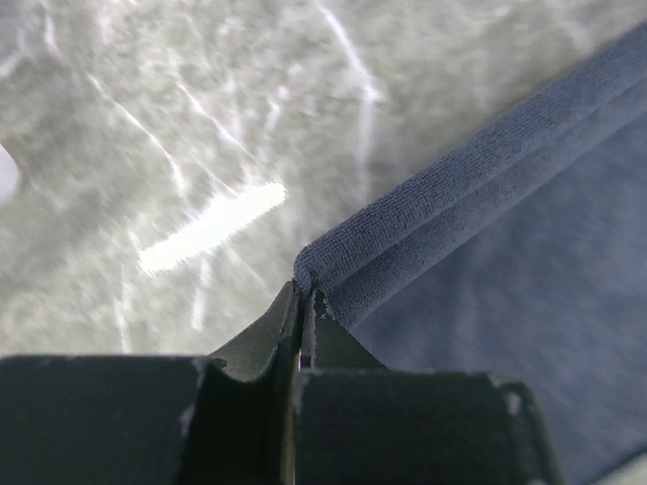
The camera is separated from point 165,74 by 22.4 centimetres.
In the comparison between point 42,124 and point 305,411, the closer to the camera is point 305,411.
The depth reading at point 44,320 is 23.8 centimetres.
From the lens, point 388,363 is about 24.8 centimetres away.
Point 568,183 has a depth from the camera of 23.8 centimetres.
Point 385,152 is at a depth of 23.4 centimetres.
